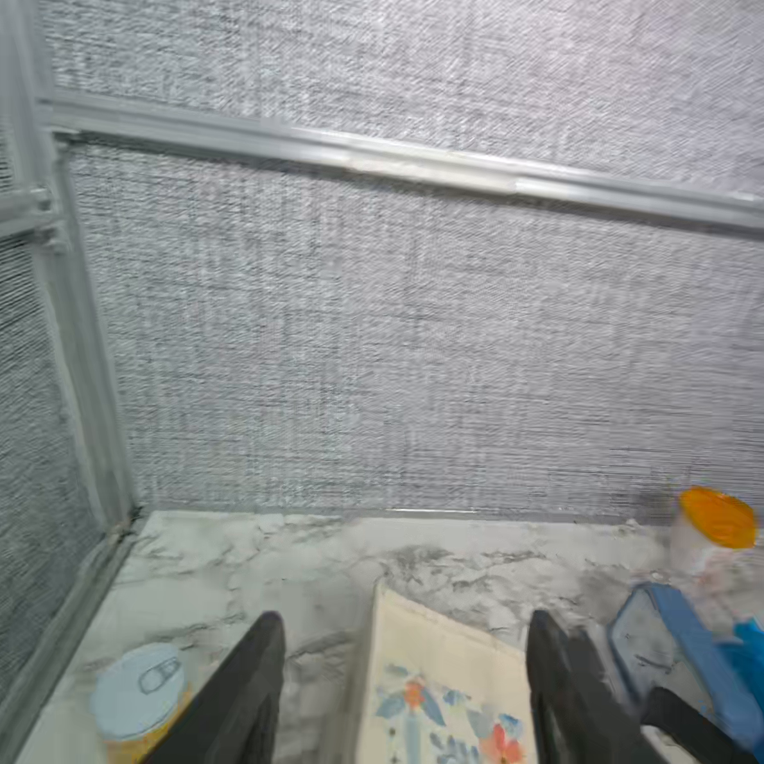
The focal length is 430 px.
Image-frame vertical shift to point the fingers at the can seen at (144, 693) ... down
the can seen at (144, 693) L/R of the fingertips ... left
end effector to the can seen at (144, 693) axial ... 0.156m
